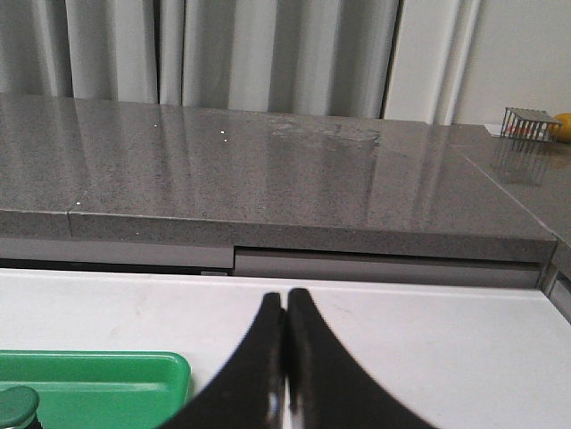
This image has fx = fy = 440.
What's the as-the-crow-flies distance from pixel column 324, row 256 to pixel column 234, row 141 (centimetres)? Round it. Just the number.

38

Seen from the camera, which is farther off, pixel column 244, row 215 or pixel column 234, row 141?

pixel column 234, row 141

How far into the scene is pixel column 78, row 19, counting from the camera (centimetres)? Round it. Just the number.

108

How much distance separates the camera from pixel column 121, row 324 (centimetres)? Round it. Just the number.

55

